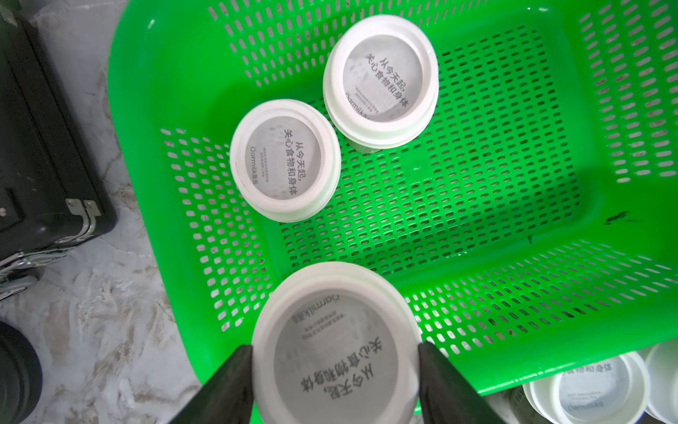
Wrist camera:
If the yogurt cup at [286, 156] were picked up and set down at the green basket at [514, 218], it would have traveled across the image to the right.
In this photo, the way the black case at [57, 211] must go, left or right, to reach the yogurt cup is right.
Pushing the yogurt cup to the green basket at [514, 218] moves it, in depth from the camera, farther
